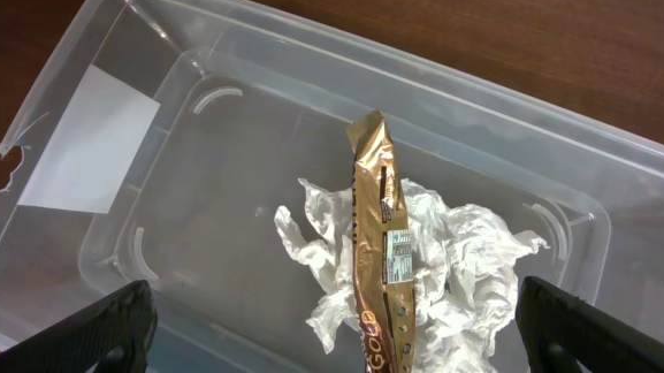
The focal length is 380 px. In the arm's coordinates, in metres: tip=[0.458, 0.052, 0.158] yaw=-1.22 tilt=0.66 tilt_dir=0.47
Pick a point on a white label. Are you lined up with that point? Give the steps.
White label: at (398, 236)
Where the gripper would land if lowered vertically: (355, 269)
Offset right in the picture ≈ 0.025 m
Offset up in the picture ≈ 0.019 m
Picture right, in the arm's axes = (cos(yaw), sin(yaw)) = (cos(-1.22), sin(-1.22)) = (0.344, -0.939)
Picture up, in the arm's axes = (-sin(yaw), cos(yaw)) = (0.939, 0.344)
Move = offset right × picture right + offset up × picture up = 0.025 × (0.344, -0.939) + 0.019 × (0.939, 0.344) = (0.026, -0.017) m
Target = tip + move = (0.458, 0.052) + (0.026, -0.017) = (0.484, 0.035) m
Distance to move = √(0.026² + (-0.017)²) = 0.031 m
Lined up (within 0.02 m)? 0.031 ≥ 0.02, so no
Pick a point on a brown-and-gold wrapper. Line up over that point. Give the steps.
Brown-and-gold wrapper: at (382, 253)
Where the gripper would land if lowered vertically: (355, 269)
Offset right in the picture ≈ 0.015 m
Offset up in the picture ≈ 0.008 m
Picture right, in the arm's axes = (cos(yaw), sin(yaw)) = (cos(-1.22), sin(-1.22)) = (0.344, -0.939)
Picture up, in the arm's axes = (-sin(yaw), cos(yaw)) = (0.939, 0.344)
Move = offset right × picture right + offset up × picture up = 0.015 × (0.344, -0.939) + 0.008 × (0.939, 0.344) = (0.013, -0.011) m
Target = tip + move = (0.458, 0.052) + (0.013, -0.011) = (0.471, 0.041) m
Distance to move = √(0.013² + (-0.011)²) = 0.017 m
Lined up already (within 0.02 m)? 0.017 < 0.02, so yes
